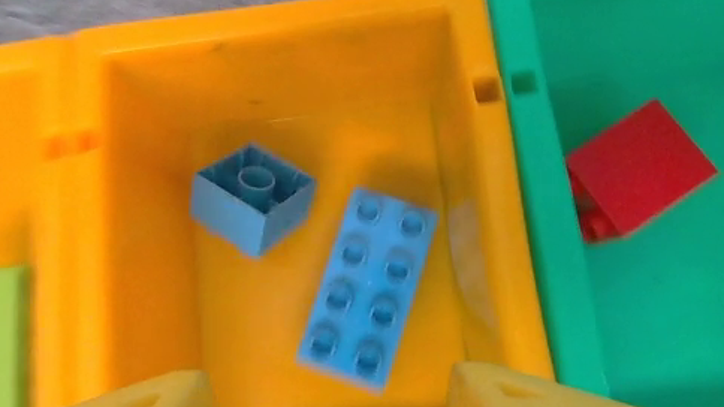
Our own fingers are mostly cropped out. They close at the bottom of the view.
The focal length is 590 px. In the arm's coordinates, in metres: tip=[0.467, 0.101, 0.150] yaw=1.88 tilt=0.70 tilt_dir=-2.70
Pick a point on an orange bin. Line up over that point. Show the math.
Orange bin: pixel (292, 23)
Spot straight below the gripper: (364, 356)
Gap right in the image ≈ -0.013 m
Gap up in the image ≈ 0.093 m
Image right, in the arm's axes = (cos(yaw), sin(yaw)) = (cos(1.88), sin(1.88)) = (-0.304, 0.953)
Image up, in the arm's axes = (-sin(yaw), cos(yaw)) = (-0.953, -0.304)
Move = gap right * image right + gap up * image up = -0.013 * (-0.304, 0.953) + 0.093 * (-0.953, -0.304) = (-0.085, -0.041) m
Goal = tip + move = (0.467, 0.101) + (-0.085, -0.041) = (0.382, 0.060) m
Distance to move = sqrt((-0.085)^2 + (-0.041)^2) = 0.094 m
Lined up before moving (within 0.02 m)? 0.094 >= 0.02, so no
